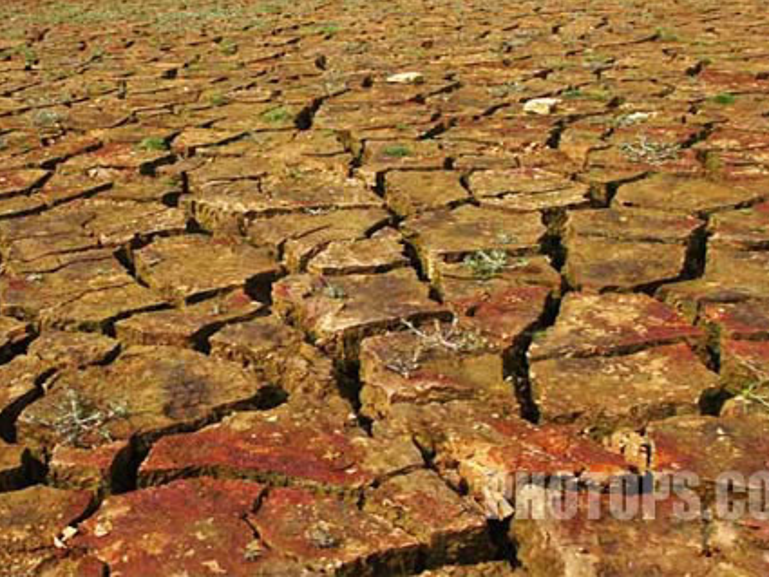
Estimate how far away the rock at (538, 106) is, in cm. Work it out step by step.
Opposite edges: (521, 106), (558, 106)
Actual size ≈ 17.1 cm
Apparent size = 558 − 521 = 37 px
Focal length ≈ 1050 px
Depth = focal length × actual size ÷ apparent size = 1050 × 17.1 ÷ 37 = 485.3 cm
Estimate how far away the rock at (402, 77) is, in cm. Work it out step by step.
Opposite edges: (385, 78), (423, 78)
Actual size ≈ 20.7 cm
Apparent size = 423 − 385 = 38 px
Depth = focal length × actual size ÷ apparent size = 1050 × 20.7 ÷ 38 = 572.0 cm
